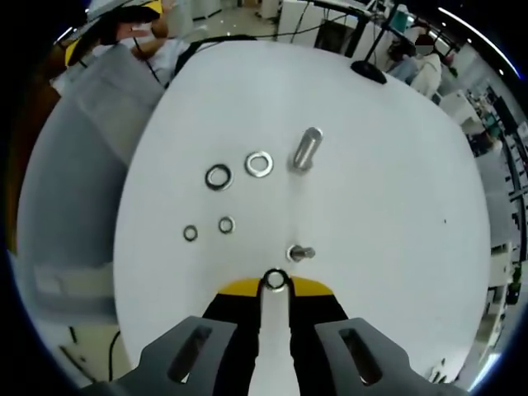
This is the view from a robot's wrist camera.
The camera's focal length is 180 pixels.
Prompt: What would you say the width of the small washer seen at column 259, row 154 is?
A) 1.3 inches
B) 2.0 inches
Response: A

